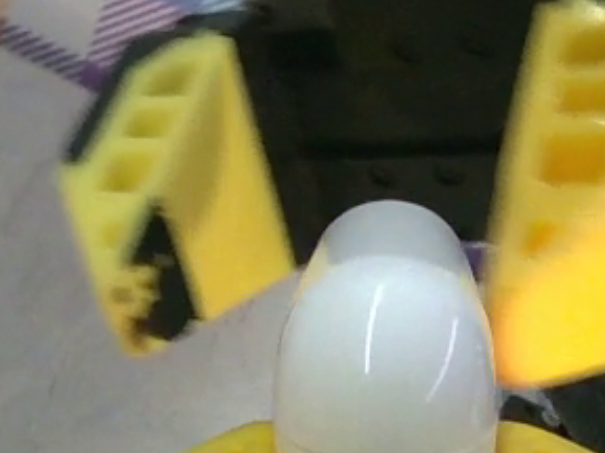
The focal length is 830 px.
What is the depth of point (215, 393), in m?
0.496
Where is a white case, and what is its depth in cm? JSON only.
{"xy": [377, 439], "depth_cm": 7.0}
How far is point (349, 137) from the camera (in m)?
0.194
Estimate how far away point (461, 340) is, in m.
0.076
